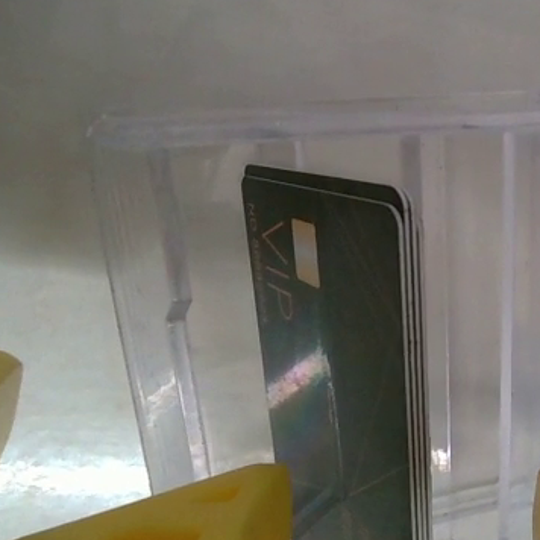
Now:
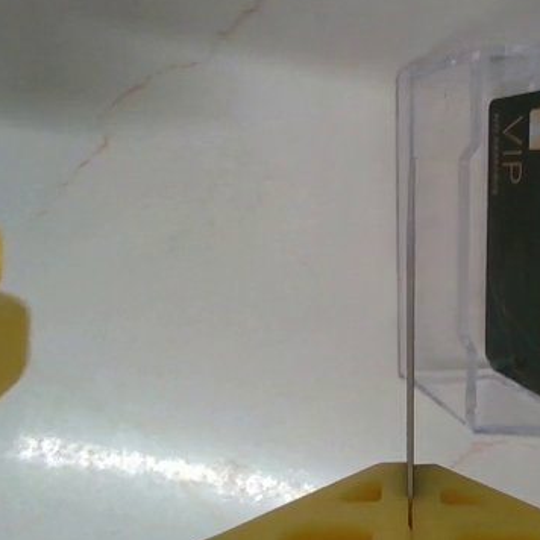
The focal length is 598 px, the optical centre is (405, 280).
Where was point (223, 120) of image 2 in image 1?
out of view
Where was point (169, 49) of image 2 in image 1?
out of view
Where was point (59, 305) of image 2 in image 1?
out of view
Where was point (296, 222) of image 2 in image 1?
[102, 348]
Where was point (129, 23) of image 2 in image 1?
out of view
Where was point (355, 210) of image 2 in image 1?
[197, 323]
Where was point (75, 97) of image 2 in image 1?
out of view
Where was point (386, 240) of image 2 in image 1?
[248, 362]
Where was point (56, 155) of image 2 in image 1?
out of view
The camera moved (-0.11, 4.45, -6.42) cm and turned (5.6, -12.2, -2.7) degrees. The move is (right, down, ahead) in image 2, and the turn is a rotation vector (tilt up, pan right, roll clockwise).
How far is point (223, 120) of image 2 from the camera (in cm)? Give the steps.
In image 1: out of view, so can't triangulate
Depth ≈ 19.2 cm
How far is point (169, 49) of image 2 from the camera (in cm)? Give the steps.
In image 1: out of view, so can't triangulate
Depth ≈ 18.8 cm
